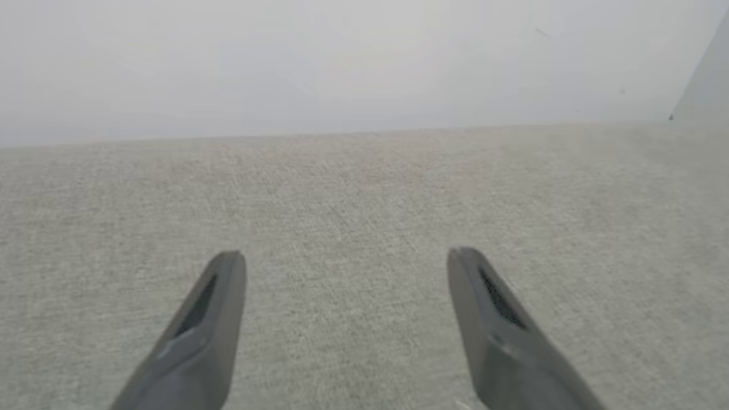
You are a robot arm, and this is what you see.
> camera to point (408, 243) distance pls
The camera is 0.196 meters from point (408, 243).
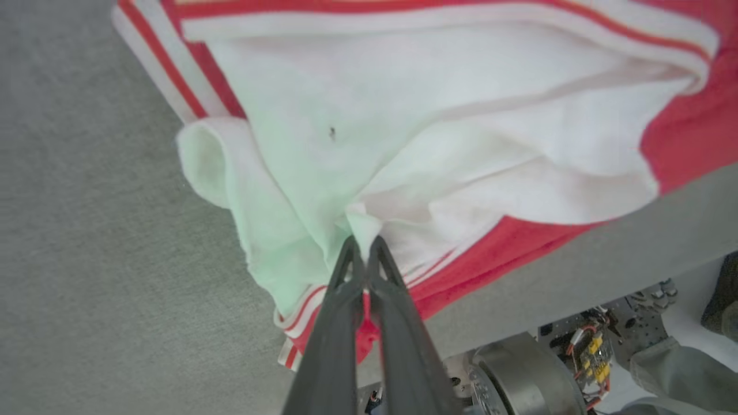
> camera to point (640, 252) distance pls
The camera is 0.188 meters from point (640, 252).
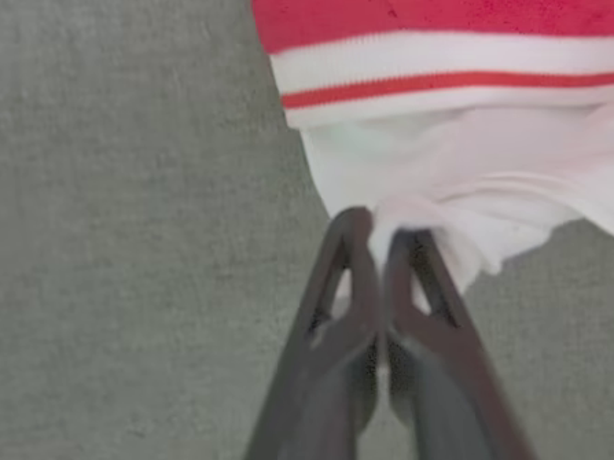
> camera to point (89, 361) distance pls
The camera is 0.189 meters from point (89, 361).
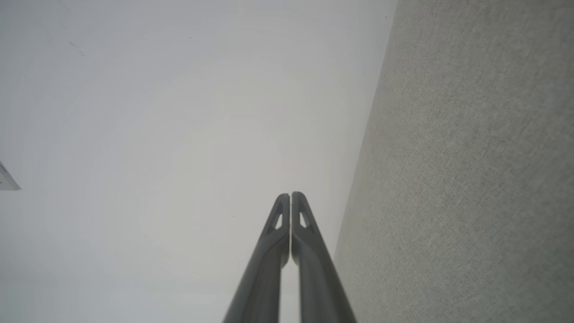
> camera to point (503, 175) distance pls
The camera is 0.134 meters from point (503, 175).
